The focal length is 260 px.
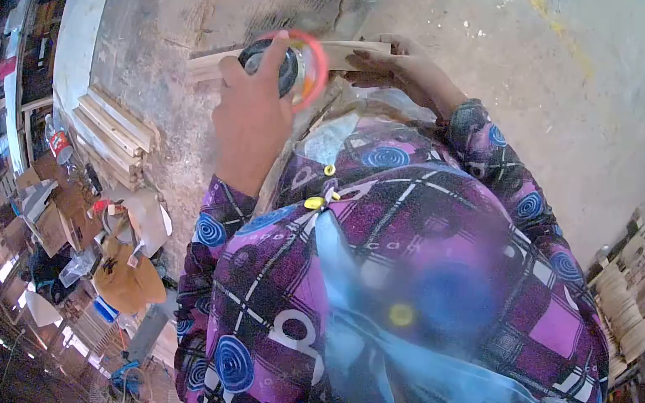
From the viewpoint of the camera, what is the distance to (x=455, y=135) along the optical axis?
10.18 inches

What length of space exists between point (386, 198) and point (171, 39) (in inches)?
18.28

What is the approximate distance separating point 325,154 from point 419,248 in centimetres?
17.3

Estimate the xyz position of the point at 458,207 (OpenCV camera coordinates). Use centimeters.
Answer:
(8.1, 0.3, 13.8)

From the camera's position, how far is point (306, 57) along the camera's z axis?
0.283 m

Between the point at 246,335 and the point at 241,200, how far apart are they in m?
0.138

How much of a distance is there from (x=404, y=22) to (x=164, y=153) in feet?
3.473

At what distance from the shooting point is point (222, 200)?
24.4 cm

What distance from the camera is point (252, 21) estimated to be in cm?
30.3

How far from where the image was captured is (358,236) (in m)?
0.145

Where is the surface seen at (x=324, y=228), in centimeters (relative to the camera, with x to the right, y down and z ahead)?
(0.1, 1.7, 15.9)

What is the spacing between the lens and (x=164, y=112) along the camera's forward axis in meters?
0.420

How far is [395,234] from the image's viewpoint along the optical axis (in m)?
0.140

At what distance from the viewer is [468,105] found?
0.769 ft

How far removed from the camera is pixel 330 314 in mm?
130

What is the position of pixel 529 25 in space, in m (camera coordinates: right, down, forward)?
(0.969, -0.881, 0.693)

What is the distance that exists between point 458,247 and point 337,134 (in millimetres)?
206
